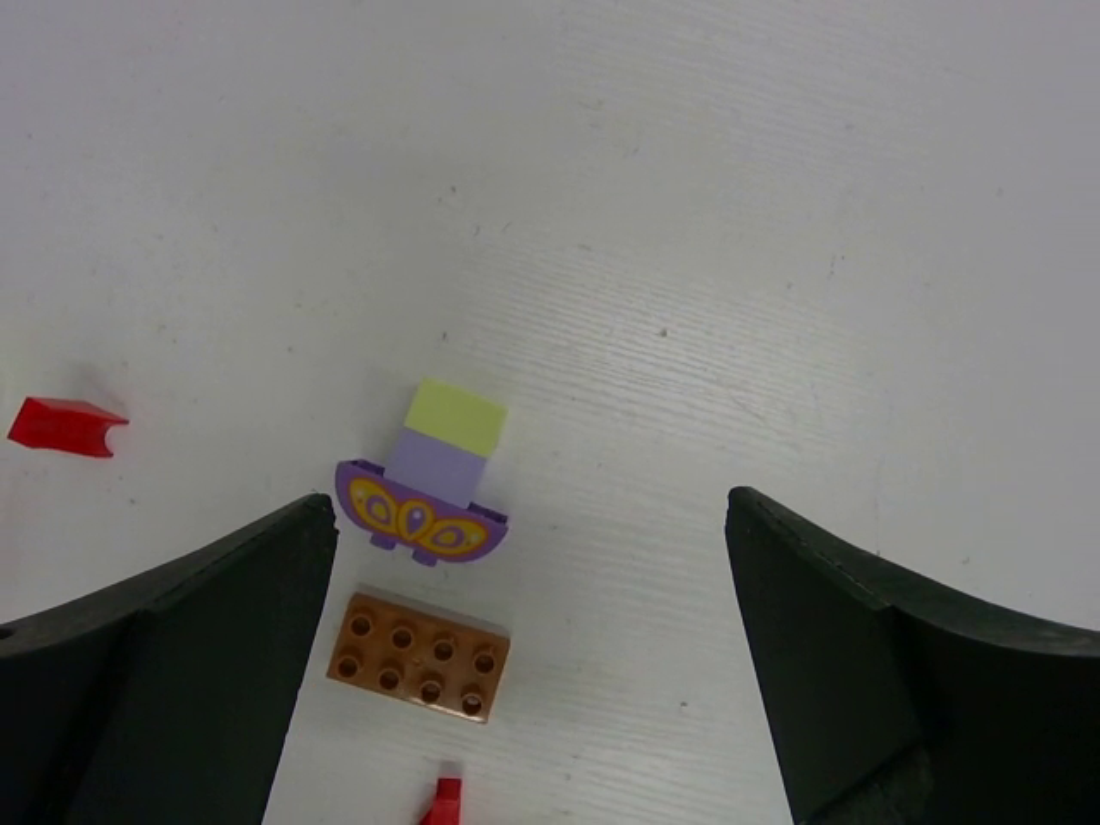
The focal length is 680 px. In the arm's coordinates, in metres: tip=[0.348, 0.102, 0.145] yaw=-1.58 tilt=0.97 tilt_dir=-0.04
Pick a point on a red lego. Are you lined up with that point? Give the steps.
Red lego: pixel (62, 425)
Spot straight below the gripper: (527, 495)
Error right in the picture ~ -0.165 m
Error up in the picture ~ 0.026 m
Picture right, in the arm's axes = (cos(yaw), sin(yaw)) = (cos(-1.58), sin(-1.58)) = (-0.009, -1.000)
Picture up, in the arm's axes = (-sin(yaw), cos(yaw)) = (1.000, -0.009)
Move = error right * picture right + error up * picture up = -0.165 * (-0.009, -1.000) + 0.026 * (1.000, -0.009) = (0.027, 0.165) m
Goal = tip + move = (0.348, 0.102) + (0.027, 0.165) = (0.375, 0.267) m
Distance to move = sqrt(0.027**2 + 0.165**2) = 0.167 m
Lined up (within 0.02 m)? 0.167 >= 0.02, so no
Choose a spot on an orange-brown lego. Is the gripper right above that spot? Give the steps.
Orange-brown lego: pixel (396, 652)
Spot straight below the gripper: (527, 495)
Error right in the picture ~ -0.049 m
Error up in the picture ~ -0.057 m
Picture right, in the arm's axes = (cos(yaw), sin(yaw)) = (cos(-1.58), sin(-1.58)) = (-0.009, -1.000)
Picture up, in the arm's axes = (-sin(yaw), cos(yaw)) = (1.000, -0.009)
Move = error right * picture right + error up * picture up = -0.049 * (-0.009, -1.000) + (-0.057) * (1.000, -0.009) = (-0.057, 0.050) m
Goal = tip + move = (0.348, 0.102) + (-0.057, 0.050) = (0.291, 0.152) m
Distance to move = sqrt((-0.057)**2 + 0.050**2) = 0.076 m
Lined up (within 0.02 m)? 0.076 >= 0.02, so no
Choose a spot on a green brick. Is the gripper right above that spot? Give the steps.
Green brick: pixel (449, 413)
Spot straight below the gripper: (527, 495)
Error right in the picture ~ -0.027 m
Error up in the picture ~ 0.030 m
Picture right, in the arm's axes = (cos(yaw), sin(yaw)) = (cos(-1.58), sin(-1.58)) = (-0.009, -1.000)
Picture up, in the arm's axes = (-sin(yaw), cos(yaw)) = (1.000, -0.009)
Move = error right * picture right + error up * picture up = -0.027 * (-0.009, -1.000) + 0.030 * (1.000, -0.009) = (0.030, 0.027) m
Goal = tip + move = (0.348, 0.102) + (0.030, 0.027) = (0.378, 0.129) m
Distance to move = sqrt(0.030**2 + 0.027**2) = 0.040 m
Lined up (within 0.02 m)? 0.040 >= 0.02, so no
